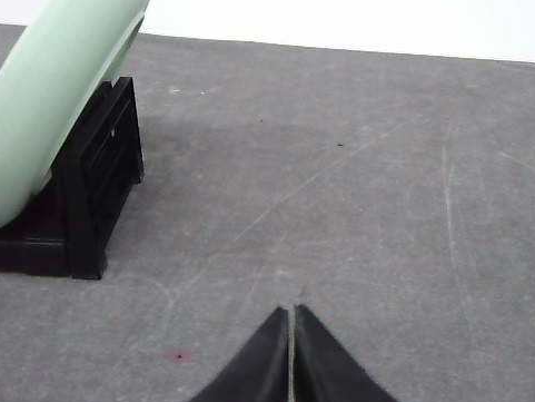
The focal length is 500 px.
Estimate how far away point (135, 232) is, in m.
0.329
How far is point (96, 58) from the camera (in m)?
0.222
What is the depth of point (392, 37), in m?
0.669
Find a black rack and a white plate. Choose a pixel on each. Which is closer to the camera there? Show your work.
Black rack: pixel (59, 237), depth ≈ 28.0 cm
White plate: pixel (73, 48), depth ≈ 21.1 cm
Compare the depths: 21.1 < 28.0
Closer to the camera: white plate
